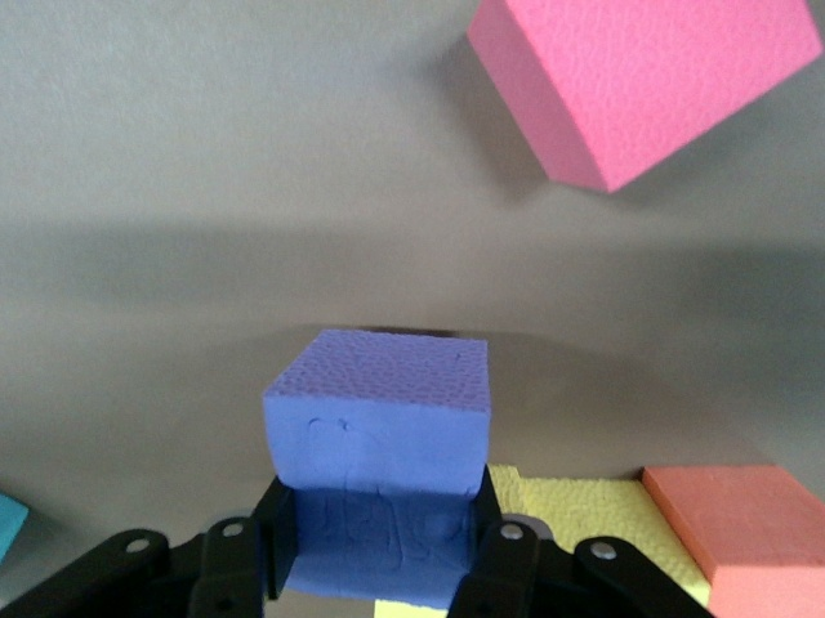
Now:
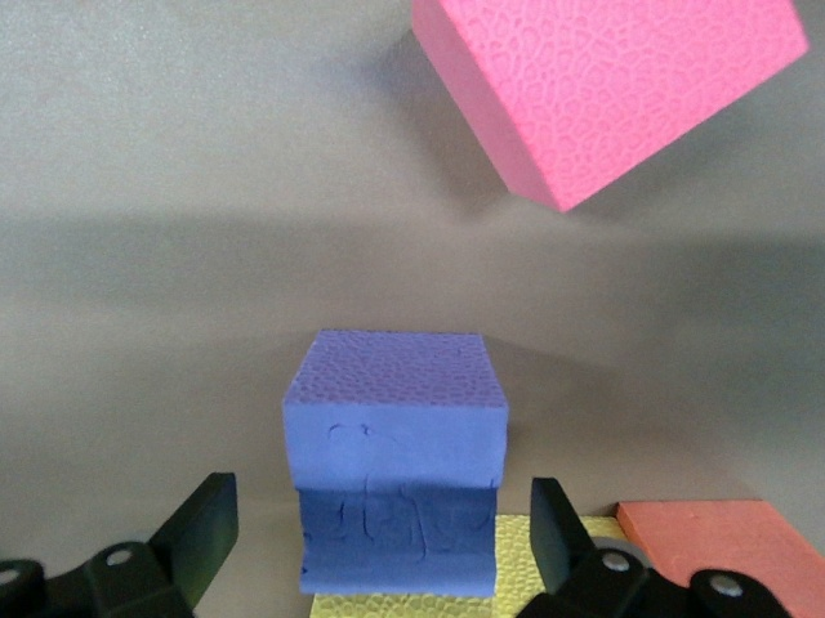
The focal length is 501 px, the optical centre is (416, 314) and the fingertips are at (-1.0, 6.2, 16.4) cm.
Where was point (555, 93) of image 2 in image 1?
[607, 89]
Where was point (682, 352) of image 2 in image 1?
[693, 341]
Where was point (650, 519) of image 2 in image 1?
[673, 481]
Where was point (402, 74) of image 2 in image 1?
[457, 75]
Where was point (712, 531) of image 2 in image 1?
[731, 490]
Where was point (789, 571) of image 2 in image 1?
[801, 522]
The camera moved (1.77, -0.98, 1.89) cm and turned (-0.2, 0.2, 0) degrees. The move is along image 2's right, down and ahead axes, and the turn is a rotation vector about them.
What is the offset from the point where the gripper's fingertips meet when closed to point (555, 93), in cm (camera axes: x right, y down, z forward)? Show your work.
In image 1: (607, 89)
Lens distortion: small
Corrected for the turn = (607, 89) rotated by (0.2, -0.2, 0) degrees = (605, 87)
Shift in x = 605 − 555 = 50 px
Pixels from centre = 605 − 416 = 189 px
Depth = (focal length × move right − pixels from centre × move ahead) / shift = (501 × 1.77 − 189 × 1.89) / 50 = (886.77 − 357.21) / 50 = 529.56 / 50 = 10.6 cm
Right of the camera = (x − centre x) × depth / focal length = (555 − 416) × 10.6 / 501 = 2.9 cm
Down from the camera = (y − centre y) × depth / focal length = (93 − 314) × 10.6 / 501 = -4.7 cm
Offset = (right, down, depth) − fingertips = (2.9, -4.7, 10.6) − (-1.0, 6.2, 16.4) = (3.9, -10.9, -5.8) cm
Would the fingertips close on that exact spot? no
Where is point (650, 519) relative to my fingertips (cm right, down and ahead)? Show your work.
In image 1: (673, 481)
Lens distortion: small
Corrected for the turn = (673, 481) rotated by (0.2, -0.2, 0) degrees = (670, 479)
Shift in y = 479 − 519 = -40 px
Pixels from centre = 479 − 314 = 165 px
Depth = (focal length × move down − pixels from centre × move ahead) / shift = (501 × (-0.98) − 165 × 1.89) / (-40) = (-490.98 − 311.85) / (-40) = -802.83 / (-40) = 20.1 cm
Right of the camera = (x − centre x) × depth / focal length = (650 − 416) × 20.1 / 501 = 9.4 cm
Down from the camera = (y − centre y) × depth / focal length = (519 − 314) × 20.1 / 501 = 8.2 cm
Offset = (right, down, depth) − fingertips = (9.4, 8.2, 20.1) − (-1.0, 6.2, 16.4) = (10.4, 2.0, 3.7) cm
Would the fingertips close on that exact spot? no
